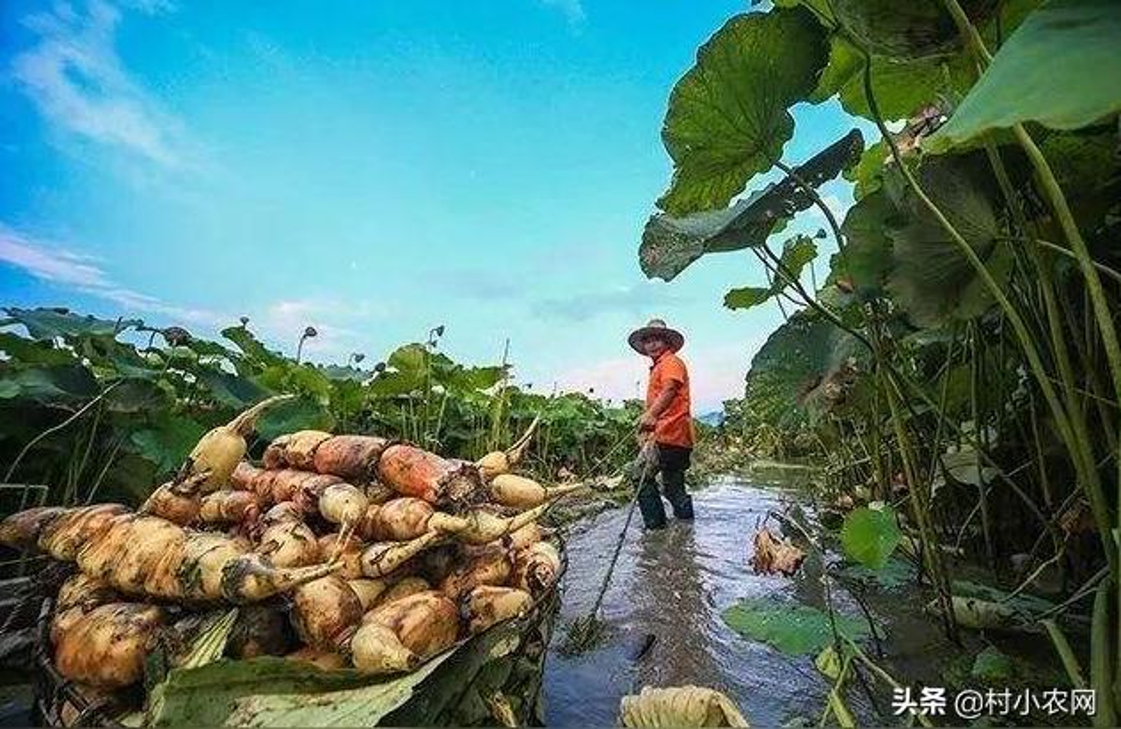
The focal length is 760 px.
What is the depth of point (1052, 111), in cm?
103.3
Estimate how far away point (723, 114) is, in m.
2.03
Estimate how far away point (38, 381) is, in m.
2.48
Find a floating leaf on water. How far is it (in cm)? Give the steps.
Location: (791, 624)
Opposite edges: (722, 616), (867, 635)
Size in the image = √((867 - 722)² + (635 - 616)²) = 146 px
Physical size ≈ 37.2 cm
Depth = focal length · physical size / size in the image = 760 · 37.2 / 146 = 193.6 cm
